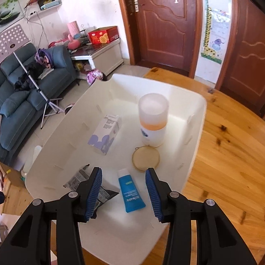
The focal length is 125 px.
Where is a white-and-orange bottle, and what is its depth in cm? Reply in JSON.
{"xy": [153, 119], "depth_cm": 17.4}
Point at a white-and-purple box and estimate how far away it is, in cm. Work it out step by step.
Pixel: (105, 135)
Opposite edges: (97, 126), (115, 137)
Size in the image = √((115 - 97)² + (137 - 126)²) = 21 px
True size ≈ 4.6 cm
Depth = focal length × true size / size in the image = 125 × 4.6 / 21 = 27.4 cm
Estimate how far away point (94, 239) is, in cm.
18.1
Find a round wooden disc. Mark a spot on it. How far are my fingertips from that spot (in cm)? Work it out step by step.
Where the fingertips would meet: pixel (125, 173), depth ≈ 12.9 cm
Round wooden disc: pixel (145, 158), depth ≈ 23.4 cm
Ahead = object depth - fingertip depth = 23.4 - 12.9 = 10.5 cm
Right of the fingertips ≈ 4.0 cm
Down from the fingertips ≈ 0.1 cm
Total distance = √(ahead² + right² + down²) = √(10.5² + 4.0² + 0.1²) = 11.2 cm
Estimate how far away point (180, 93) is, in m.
0.22
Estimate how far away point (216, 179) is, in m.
0.20
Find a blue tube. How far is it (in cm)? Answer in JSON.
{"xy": [130, 192], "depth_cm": 20.6}
